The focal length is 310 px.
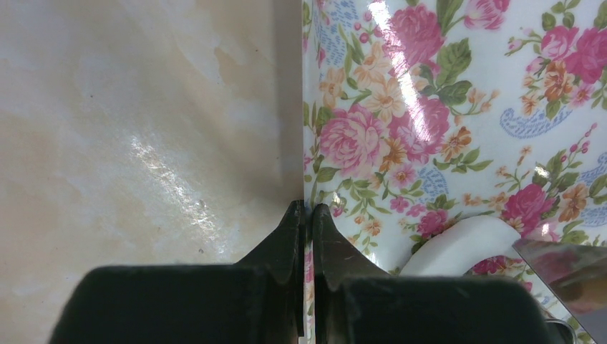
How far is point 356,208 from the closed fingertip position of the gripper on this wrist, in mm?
24

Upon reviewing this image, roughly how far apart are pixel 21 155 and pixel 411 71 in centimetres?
15.8

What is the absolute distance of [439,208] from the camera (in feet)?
0.530

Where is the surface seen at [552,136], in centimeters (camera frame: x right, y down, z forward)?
(12.3, -1.8, 15.4)

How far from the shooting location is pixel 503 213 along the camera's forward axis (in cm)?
17.1

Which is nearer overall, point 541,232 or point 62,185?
point 62,185

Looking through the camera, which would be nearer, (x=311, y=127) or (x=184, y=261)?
(x=311, y=127)

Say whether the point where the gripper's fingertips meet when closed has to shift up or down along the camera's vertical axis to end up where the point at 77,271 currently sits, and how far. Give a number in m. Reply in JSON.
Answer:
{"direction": "down", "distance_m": 0.027}

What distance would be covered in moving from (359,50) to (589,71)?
0.114 meters

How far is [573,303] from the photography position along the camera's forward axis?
13.8 centimetres

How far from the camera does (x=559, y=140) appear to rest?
0.512ft

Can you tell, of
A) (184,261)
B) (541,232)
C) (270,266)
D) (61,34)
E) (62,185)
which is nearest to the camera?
(270,266)

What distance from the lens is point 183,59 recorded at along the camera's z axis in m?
0.115

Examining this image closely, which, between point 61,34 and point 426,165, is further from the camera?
point 426,165

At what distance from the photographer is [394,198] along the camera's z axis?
0.505 ft

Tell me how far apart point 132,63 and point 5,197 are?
0.077m

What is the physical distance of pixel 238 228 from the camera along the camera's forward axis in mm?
149

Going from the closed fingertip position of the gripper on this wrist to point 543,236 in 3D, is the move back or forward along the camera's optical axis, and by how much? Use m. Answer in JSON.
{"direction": "forward", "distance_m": 0.031}

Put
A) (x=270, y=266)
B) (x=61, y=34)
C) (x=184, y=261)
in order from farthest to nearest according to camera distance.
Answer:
(x=184, y=261), (x=61, y=34), (x=270, y=266)

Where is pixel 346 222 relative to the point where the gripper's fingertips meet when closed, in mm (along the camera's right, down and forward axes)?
(19, 6, 5)

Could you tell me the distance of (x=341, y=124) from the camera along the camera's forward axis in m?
0.133

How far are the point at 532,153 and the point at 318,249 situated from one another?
135 mm

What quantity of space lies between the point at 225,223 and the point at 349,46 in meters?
0.096

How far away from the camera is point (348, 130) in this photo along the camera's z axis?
13.5 centimetres

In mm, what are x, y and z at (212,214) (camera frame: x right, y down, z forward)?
(-45, 20, 144)

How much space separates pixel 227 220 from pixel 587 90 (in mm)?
184

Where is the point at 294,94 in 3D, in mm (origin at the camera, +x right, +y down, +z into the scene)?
(-6, -32, 127)
